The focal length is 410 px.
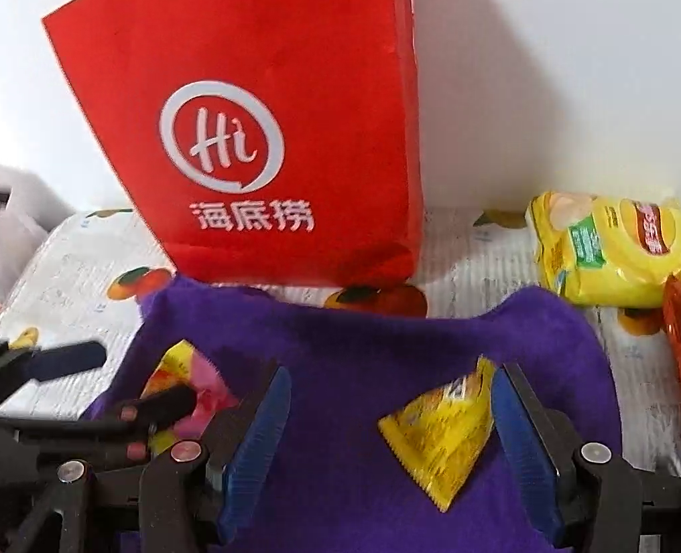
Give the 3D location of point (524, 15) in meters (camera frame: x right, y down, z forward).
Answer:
(0.128, -0.191, 0.234)

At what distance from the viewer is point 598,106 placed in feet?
0.895

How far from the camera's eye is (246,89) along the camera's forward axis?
0.669ft

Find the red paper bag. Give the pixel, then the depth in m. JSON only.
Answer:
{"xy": [276, 132], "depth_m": 0.224}

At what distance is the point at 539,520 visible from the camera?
0.067m

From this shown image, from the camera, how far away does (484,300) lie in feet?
1.034

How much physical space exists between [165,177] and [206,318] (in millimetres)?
111

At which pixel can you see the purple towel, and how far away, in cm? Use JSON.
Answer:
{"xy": [369, 493], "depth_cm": 22.7}

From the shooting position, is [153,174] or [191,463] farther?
[153,174]

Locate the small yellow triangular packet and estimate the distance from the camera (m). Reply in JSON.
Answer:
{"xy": [443, 438], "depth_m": 0.210}

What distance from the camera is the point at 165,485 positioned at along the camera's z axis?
0.068 meters

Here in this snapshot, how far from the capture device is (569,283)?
265 mm

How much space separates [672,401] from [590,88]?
255 mm

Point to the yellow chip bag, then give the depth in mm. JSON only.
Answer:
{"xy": [618, 244], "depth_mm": 266}

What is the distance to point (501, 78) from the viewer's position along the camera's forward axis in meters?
0.279

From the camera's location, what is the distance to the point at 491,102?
0.975ft

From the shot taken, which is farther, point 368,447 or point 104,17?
point 368,447

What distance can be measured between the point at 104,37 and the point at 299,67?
125 millimetres

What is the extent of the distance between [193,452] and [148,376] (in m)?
0.246

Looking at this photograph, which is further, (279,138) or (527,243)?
(527,243)

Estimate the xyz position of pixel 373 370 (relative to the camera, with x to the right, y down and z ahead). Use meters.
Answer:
(0.022, 0.065, 0.279)
